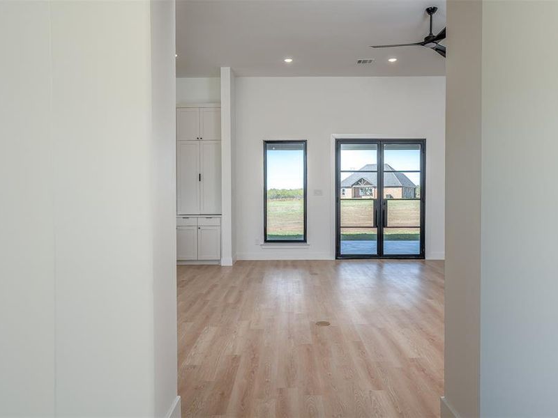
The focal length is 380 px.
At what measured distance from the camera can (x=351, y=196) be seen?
7.01 m

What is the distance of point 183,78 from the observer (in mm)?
6983

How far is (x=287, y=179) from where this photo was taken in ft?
23.0

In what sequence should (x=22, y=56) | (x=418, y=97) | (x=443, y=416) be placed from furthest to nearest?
(x=418, y=97)
(x=443, y=416)
(x=22, y=56)

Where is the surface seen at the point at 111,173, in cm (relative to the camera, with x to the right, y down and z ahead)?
(-67, -14, 154)

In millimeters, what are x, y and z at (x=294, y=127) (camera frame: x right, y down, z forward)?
(292, -1503, 6944)

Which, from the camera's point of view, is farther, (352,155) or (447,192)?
(352,155)

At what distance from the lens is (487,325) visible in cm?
144

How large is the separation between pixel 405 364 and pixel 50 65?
2.60 metres

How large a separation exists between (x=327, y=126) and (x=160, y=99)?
558 cm

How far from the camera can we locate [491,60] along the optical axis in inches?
56.0

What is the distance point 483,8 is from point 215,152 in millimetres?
5556

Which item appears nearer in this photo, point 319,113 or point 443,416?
point 443,416

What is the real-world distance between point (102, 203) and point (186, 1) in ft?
11.3

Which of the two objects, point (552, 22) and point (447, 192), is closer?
point (552, 22)

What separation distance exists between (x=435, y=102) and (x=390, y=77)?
37.2 inches

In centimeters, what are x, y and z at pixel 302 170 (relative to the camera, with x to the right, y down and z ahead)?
(44, -72, 701)

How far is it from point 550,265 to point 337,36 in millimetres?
4513

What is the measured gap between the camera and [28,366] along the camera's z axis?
62.4 inches

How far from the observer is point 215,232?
6.53 metres

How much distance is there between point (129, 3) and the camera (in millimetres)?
1507

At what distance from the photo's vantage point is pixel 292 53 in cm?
571

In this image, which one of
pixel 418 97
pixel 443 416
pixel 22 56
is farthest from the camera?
pixel 418 97
